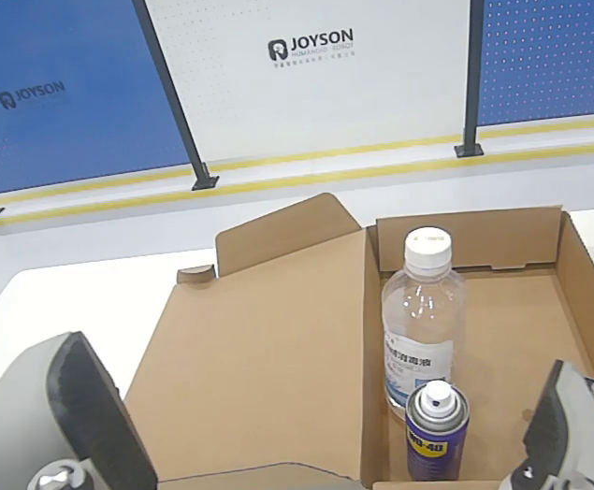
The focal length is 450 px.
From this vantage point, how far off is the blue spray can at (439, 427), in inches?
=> 10.8 inches
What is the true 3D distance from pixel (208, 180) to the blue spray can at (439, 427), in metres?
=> 2.518 metres
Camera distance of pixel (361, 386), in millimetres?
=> 347 millimetres
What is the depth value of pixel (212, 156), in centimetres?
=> 268.7 centimetres
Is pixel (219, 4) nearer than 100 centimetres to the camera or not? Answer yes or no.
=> no
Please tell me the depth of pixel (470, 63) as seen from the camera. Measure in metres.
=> 2.263 metres
